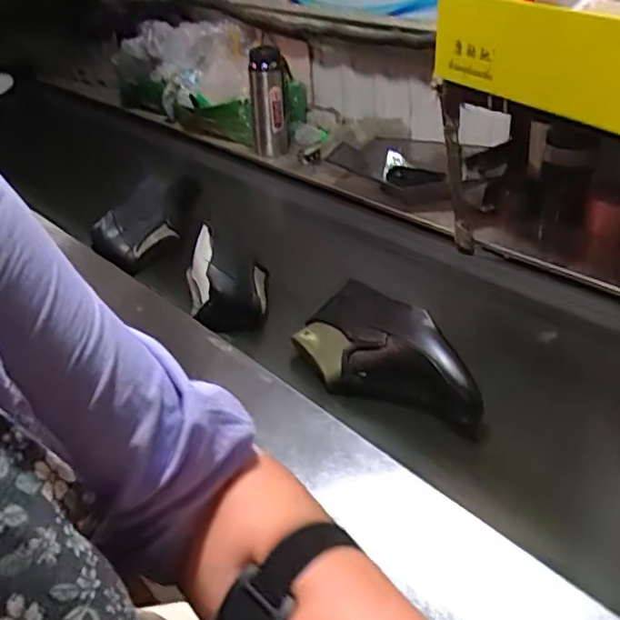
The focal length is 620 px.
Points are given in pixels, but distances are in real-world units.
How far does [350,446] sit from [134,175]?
119.3cm

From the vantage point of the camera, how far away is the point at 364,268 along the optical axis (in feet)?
3.651

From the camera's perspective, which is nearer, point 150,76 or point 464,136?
point 464,136

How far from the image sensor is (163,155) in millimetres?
1557

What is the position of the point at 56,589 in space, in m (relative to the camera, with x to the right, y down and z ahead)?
(-0.095, 0.105, 0.232)

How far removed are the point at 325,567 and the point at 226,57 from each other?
1.343 meters

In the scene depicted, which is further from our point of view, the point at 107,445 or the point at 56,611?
the point at 107,445

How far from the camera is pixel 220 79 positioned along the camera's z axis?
1395 mm

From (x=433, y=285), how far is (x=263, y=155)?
58.1 cm

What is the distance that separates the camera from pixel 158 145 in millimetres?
1584

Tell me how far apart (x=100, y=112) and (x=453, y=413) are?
1.490 m

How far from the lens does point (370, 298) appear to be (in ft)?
2.628

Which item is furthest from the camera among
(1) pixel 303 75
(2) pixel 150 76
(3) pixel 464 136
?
(2) pixel 150 76

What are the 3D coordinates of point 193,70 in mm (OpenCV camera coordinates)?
(-284, -582, 1500)

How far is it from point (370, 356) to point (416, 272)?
0.324m

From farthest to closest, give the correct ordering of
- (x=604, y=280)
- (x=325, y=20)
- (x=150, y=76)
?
(x=150, y=76)
(x=325, y=20)
(x=604, y=280)

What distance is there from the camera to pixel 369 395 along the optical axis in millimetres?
755

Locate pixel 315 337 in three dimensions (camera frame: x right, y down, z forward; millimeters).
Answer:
(8, 36, 810)

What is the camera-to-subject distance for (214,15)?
153.7cm

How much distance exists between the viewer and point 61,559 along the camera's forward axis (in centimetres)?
23.8

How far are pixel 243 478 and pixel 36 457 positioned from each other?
0.111 metres

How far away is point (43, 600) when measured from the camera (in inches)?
8.92

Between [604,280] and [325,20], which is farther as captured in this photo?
[325,20]
